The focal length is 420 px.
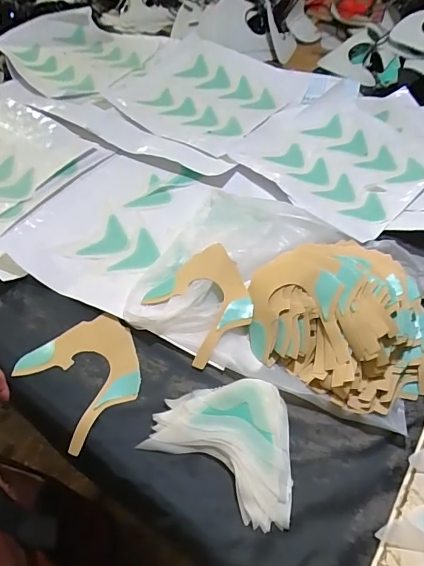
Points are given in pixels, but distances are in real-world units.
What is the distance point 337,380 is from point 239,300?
20.9 cm

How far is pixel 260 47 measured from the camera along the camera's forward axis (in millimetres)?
1359

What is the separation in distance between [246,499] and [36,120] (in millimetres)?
980

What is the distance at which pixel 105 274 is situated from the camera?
2.540 feet

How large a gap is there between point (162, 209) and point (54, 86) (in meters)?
0.573

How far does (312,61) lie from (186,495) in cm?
122.5

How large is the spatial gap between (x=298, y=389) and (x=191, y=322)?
196 millimetres

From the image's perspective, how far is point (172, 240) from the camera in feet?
2.742

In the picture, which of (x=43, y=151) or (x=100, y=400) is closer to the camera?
(x=100, y=400)

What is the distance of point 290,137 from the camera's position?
105.8 centimetres

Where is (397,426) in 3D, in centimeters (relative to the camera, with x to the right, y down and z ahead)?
(26.1, 20.2, 58.9)

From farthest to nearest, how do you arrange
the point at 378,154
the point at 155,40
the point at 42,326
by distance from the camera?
the point at 155,40, the point at 378,154, the point at 42,326

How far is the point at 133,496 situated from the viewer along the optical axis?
0.556 metres

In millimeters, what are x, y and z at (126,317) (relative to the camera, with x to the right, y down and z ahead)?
(-141, 56, 696)

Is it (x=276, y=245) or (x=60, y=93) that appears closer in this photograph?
(x=276, y=245)

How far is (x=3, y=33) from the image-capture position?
1.368m

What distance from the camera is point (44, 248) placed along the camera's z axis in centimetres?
79.0

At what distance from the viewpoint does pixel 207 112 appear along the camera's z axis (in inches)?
44.18

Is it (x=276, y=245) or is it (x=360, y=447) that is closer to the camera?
(x=360, y=447)

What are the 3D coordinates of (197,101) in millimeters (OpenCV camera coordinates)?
(-43, -536, 1244)

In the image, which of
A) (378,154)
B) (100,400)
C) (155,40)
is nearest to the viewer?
(100,400)

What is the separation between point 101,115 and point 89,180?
245 mm

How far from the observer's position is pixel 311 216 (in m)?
0.807
